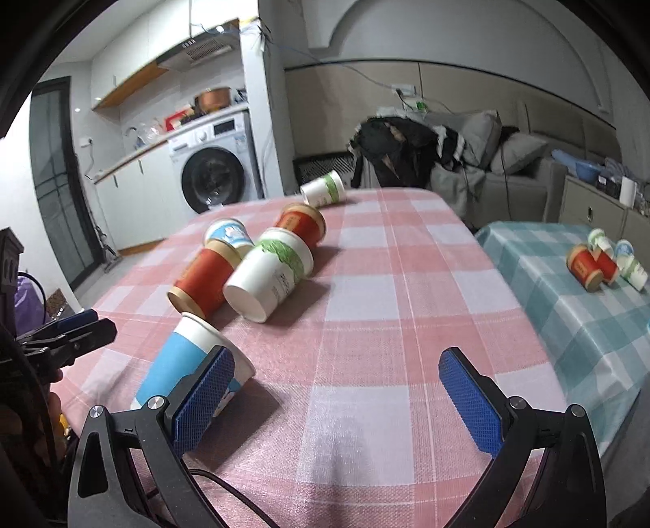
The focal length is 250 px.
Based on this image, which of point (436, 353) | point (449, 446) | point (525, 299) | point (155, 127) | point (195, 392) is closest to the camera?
point (195, 392)

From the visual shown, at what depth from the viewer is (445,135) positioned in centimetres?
121.2

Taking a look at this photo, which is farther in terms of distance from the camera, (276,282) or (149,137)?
(149,137)

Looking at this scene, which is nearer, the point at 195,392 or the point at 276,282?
the point at 195,392

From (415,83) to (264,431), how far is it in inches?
88.74

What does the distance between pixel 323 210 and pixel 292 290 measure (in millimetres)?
292

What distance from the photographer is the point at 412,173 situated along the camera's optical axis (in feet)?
3.82

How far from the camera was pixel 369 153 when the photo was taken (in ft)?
3.92

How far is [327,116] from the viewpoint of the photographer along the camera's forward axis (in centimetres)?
168.0

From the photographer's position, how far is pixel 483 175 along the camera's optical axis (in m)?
1.19

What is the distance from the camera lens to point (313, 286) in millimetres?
309

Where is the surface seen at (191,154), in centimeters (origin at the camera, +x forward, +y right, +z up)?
(140.5, -103.8, 91.2)

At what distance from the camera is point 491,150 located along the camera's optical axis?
49.14 inches

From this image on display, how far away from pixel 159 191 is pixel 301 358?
7.343 feet

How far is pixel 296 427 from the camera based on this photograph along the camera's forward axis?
16.1cm

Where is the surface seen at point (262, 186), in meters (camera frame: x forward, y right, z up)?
(1.583, -0.504, 0.648)

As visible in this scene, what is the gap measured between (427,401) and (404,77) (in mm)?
2194

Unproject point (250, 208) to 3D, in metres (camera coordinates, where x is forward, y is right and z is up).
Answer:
(0.655, -0.239, 0.204)

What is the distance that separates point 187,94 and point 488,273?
102.80 inches

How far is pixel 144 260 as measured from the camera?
470 millimetres

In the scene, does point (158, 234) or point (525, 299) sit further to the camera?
point (158, 234)

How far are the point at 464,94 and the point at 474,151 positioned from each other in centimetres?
77.6

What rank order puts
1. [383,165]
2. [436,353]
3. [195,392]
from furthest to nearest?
[383,165] → [436,353] → [195,392]
